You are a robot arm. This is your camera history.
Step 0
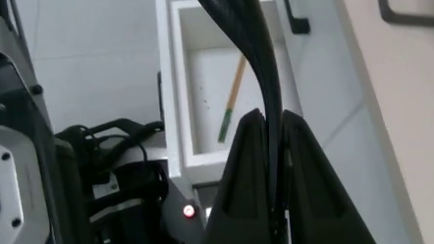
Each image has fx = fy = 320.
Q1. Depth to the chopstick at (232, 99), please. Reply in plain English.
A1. 26.8 inches.

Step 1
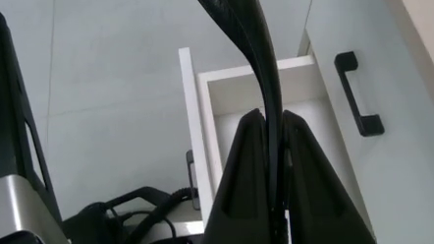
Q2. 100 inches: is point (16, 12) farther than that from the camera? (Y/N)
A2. N

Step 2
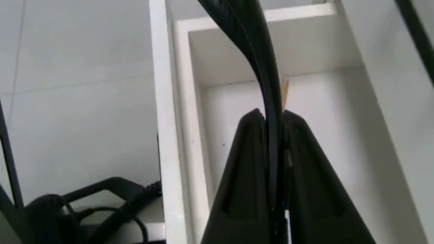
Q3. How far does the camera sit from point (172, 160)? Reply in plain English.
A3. About 11.8 inches.

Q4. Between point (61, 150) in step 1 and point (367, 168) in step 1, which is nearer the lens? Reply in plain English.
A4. It looks like point (367, 168) in step 1 is nearer.

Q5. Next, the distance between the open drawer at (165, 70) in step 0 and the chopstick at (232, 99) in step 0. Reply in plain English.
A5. Straight line: 7.6 inches.

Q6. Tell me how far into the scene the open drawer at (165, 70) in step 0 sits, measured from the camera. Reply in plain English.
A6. Depth: 20.8 inches.

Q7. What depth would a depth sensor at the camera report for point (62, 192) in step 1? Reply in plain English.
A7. 40.9 inches.

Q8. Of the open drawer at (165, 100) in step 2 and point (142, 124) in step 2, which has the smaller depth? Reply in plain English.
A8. That would be the open drawer at (165, 100) in step 2.

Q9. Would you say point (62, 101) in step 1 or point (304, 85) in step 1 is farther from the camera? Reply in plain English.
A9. Farther: point (62, 101) in step 1

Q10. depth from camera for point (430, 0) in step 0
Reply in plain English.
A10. It's about 9.5 inches away.

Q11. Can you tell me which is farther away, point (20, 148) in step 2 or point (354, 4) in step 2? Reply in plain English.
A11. Looks like point (20, 148) in step 2.

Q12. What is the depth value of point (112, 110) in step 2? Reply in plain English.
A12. Estimated at 37.5 inches.

